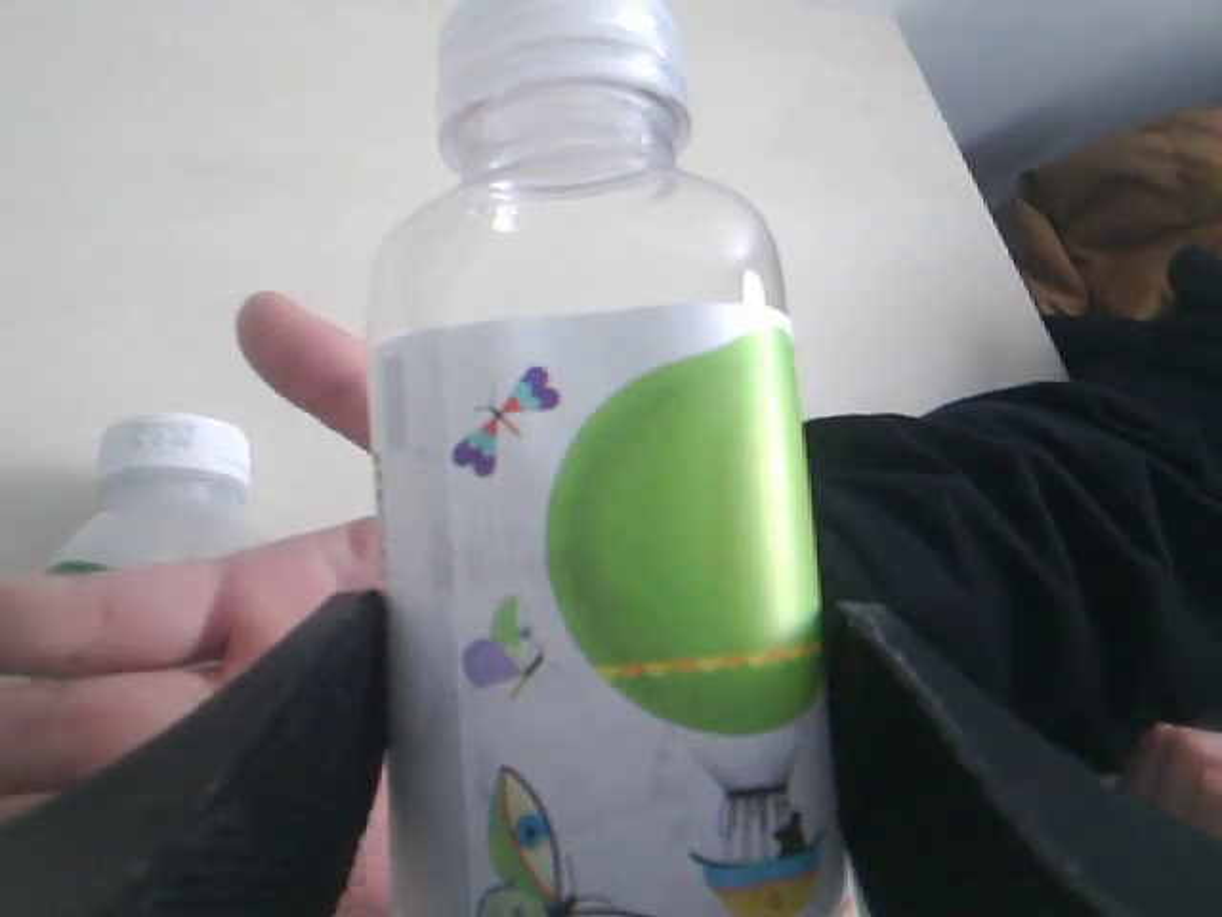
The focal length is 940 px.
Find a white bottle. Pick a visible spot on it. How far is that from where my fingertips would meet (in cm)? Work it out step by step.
Where the fingertips would meet: pixel (620, 666), depth: about 12.0 cm
White bottle: pixel (608, 721), depth: about 10.6 cm
Ahead = object depth - fingertip depth = 10.6 - 12.0 = -1.4 cm
Right of the fingertips: about -0.2 cm
Down from the fingertips: about 0.3 cm
Distance = sqrt(ahead^2 + right^2 + down^2) = sqrt((-1.4)^2 + (-0.2)^2 + 0.3^2) = 1.4 cm
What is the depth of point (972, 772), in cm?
8.0
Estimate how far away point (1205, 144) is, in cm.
79.6
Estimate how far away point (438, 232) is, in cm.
12.4
